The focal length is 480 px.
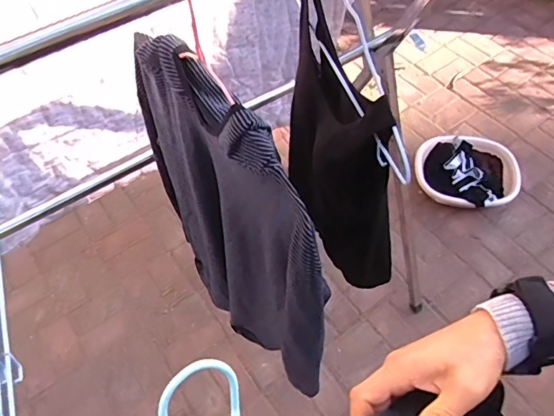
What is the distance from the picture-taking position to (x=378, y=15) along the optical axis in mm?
2262

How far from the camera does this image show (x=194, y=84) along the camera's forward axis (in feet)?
1.987

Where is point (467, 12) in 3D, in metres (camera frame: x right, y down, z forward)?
(0.807, -0.828, 2.036)

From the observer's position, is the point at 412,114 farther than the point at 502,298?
Yes

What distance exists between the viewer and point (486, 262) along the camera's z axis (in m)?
1.538

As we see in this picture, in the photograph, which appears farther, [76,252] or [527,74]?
[527,74]

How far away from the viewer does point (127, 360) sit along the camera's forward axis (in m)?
1.463

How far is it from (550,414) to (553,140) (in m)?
0.935

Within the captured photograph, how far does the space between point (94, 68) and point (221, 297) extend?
545 millimetres

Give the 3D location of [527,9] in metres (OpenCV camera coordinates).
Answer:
(1.075, -0.850, 2.060)

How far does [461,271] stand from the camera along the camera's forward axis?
1.527 metres

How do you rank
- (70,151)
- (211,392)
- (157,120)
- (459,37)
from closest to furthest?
1. (157,120)
2. (70,151)
3. (211,392)
4. (459,37)

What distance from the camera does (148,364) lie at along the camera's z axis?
1.455 metres

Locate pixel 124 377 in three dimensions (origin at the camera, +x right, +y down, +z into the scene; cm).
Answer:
(-45.6, 50.8, 143.7)

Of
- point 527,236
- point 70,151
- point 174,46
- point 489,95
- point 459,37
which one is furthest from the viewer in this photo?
point 459,37

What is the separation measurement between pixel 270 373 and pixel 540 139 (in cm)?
126.0

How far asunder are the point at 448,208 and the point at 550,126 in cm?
52.1

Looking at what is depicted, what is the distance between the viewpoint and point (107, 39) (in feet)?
3.121

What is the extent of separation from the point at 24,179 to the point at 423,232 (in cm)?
119.0

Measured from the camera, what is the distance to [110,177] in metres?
1.179

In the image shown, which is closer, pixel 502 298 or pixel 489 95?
pixel 502 298

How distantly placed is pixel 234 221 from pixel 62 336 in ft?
3.392

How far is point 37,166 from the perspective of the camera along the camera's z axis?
1.025 m
